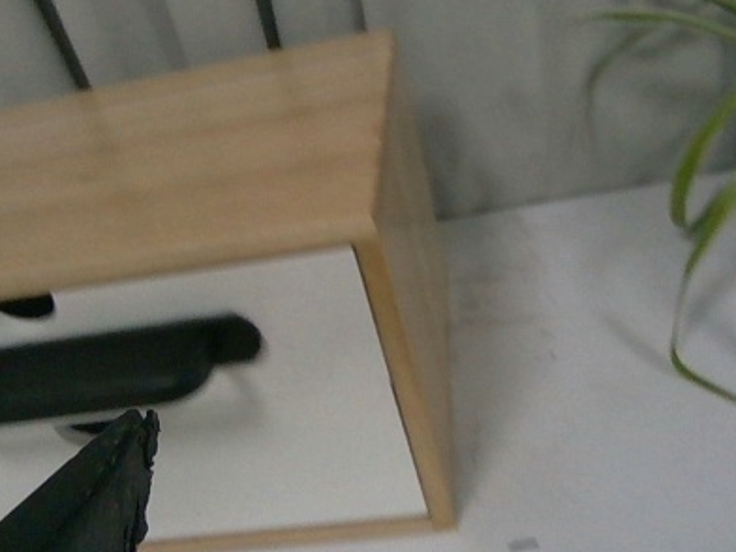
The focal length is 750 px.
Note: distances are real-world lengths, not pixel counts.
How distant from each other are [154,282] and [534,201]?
0.43 m

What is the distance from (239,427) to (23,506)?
11.95 inches

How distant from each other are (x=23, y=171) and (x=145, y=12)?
0.18 m

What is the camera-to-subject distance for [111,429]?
9.7 centimetres

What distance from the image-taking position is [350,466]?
391 millimetres

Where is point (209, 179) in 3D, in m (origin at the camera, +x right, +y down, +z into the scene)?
(-0.078, -0.048, 0.368)

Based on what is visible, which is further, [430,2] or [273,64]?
[430,2]

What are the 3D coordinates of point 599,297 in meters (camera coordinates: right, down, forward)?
(0.172, 0.016, 0.557)

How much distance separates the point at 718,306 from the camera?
20.44 inches

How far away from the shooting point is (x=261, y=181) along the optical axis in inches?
13.87

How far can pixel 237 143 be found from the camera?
401mm

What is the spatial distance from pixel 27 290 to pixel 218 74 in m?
0.24

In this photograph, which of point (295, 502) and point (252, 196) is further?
point (295, 502)

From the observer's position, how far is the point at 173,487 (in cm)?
41.1

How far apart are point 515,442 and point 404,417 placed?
12.6 cm

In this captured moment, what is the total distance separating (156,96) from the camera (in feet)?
1.65

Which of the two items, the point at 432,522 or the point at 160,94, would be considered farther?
the point at 160,94

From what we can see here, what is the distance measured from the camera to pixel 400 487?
400 millimetres

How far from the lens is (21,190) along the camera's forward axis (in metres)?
0.41

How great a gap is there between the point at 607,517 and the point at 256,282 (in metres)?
0.23

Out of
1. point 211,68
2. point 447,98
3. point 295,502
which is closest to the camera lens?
point 295,502

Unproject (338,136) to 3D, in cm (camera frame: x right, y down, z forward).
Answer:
(-1.5, -7.1, 37.7)

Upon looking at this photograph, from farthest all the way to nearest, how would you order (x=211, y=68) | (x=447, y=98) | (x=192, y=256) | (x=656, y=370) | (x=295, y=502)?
(x=447, y=98), (x=211, y=68), (x=656, y=370), (x=295, y=502), (x=192, y=256)
